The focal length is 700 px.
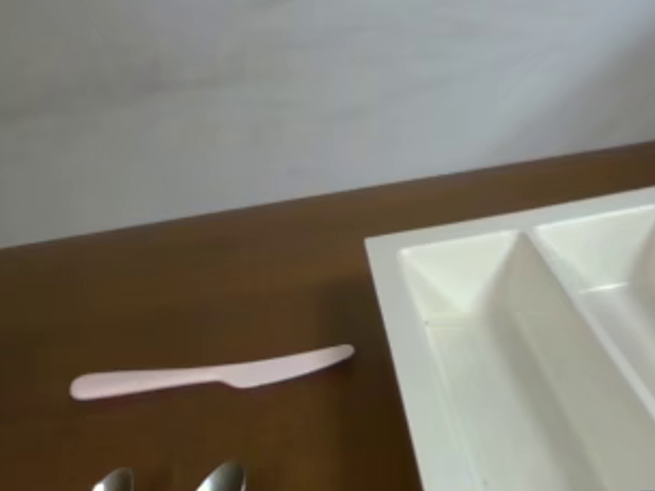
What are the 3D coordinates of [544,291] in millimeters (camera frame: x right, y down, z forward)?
(117, 25, 383)

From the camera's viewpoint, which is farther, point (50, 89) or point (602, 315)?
point (50, 89)

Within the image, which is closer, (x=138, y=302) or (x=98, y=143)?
(x=138, y=302)

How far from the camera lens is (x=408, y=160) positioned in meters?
0.620

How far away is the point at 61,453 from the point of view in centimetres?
37.1

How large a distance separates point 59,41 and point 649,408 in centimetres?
51.5

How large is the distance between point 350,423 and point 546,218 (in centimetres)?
16.8

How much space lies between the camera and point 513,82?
23.34 inches

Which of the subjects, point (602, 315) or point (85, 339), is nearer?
point (602, 315)

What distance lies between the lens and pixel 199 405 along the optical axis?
0.389 m

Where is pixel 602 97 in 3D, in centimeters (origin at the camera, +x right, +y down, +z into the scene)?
(22.7, -12.2, 59.8)

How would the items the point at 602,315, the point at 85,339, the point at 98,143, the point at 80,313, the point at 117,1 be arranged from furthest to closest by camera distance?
the point at 98,143
the point at 117,1
the point at 80,313
the point at 85,339
the point at 602,315

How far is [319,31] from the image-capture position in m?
0.574

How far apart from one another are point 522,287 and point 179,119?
0.336 m

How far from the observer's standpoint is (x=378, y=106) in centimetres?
60.1

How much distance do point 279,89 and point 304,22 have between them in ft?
0.188

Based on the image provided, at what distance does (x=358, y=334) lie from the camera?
0.427 metres

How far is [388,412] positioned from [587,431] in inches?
3.76

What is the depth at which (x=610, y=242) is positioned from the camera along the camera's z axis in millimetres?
415

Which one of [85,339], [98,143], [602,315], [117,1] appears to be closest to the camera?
[602,315]

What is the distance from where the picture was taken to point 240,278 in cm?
51.6

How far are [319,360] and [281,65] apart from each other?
281 mm

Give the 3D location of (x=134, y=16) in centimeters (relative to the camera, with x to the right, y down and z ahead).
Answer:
(-15.6, -18.5, 56.8)
